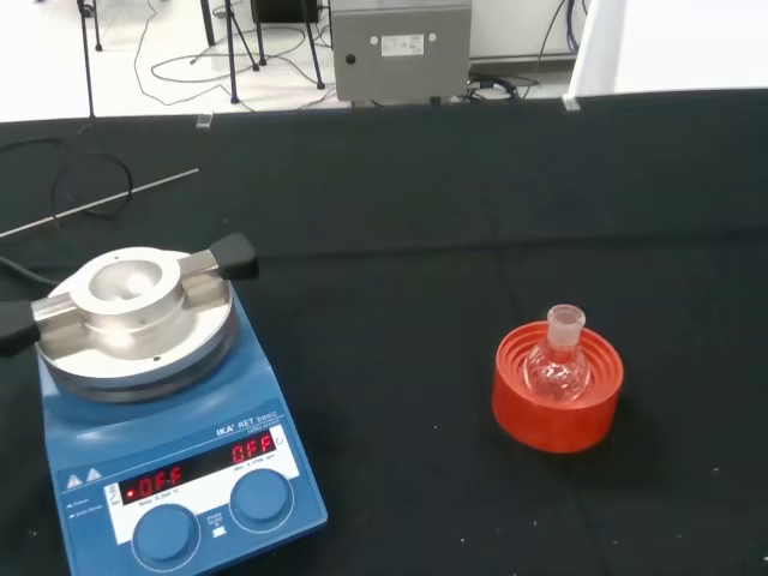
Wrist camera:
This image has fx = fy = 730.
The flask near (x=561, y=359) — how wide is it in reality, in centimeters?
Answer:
4.1
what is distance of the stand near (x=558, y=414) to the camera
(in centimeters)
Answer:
53.1
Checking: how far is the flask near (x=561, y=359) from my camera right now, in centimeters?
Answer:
55.0
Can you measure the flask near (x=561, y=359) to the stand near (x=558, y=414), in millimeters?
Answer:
43
